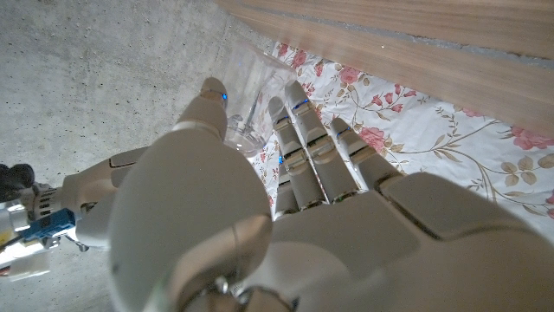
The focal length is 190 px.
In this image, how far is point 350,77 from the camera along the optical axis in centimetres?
55.5

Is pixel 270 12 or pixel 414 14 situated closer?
pixel 414 14

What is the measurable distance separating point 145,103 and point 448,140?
2.834 ft

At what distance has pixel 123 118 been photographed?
2.138 feet

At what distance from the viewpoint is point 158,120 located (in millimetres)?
721

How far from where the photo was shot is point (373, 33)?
0.27m

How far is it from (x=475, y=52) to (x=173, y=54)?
2.416ft

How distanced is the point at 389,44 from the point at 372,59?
4.14 inches

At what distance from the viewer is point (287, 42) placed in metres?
0.66

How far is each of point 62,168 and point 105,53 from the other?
1.217 ft

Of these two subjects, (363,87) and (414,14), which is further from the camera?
(363,87)

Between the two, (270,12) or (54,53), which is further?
(54,53)

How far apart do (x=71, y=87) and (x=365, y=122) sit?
82.0 cm

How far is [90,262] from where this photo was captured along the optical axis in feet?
2.82

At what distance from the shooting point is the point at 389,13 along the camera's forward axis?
0.20 m

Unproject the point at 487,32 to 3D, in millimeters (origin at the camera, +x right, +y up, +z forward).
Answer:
(180, 99, 162)

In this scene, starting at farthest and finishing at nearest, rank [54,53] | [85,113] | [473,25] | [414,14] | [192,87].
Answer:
[192,87], [85,113], [54,53], [414,14], [473,25]

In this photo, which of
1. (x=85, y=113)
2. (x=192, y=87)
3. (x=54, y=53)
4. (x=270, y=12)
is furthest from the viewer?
(x=192, y=87)

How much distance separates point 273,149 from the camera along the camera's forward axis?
77.4cm

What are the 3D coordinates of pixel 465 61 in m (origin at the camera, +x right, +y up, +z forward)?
(0.218, 0.104, 0.219)

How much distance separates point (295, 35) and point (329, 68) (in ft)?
0.50

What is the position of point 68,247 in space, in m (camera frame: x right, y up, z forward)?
(-0.815, -0.317, 0.770)

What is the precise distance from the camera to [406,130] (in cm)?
45.4
